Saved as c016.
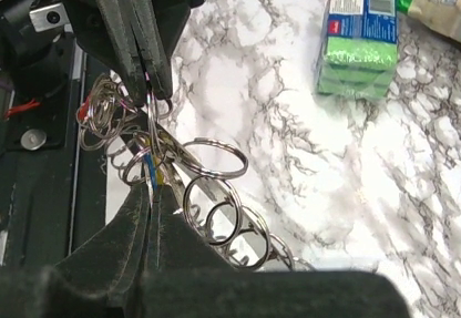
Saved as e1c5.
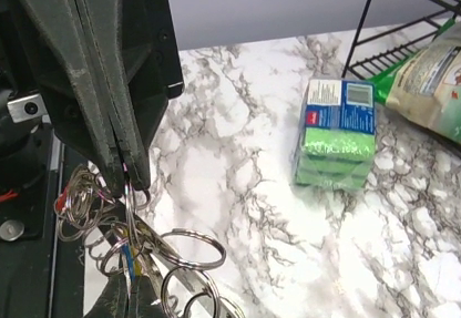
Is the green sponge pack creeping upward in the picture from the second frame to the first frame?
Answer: yes
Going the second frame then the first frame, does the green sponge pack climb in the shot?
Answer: yes
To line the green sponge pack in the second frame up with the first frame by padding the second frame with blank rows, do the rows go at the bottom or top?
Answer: bottom
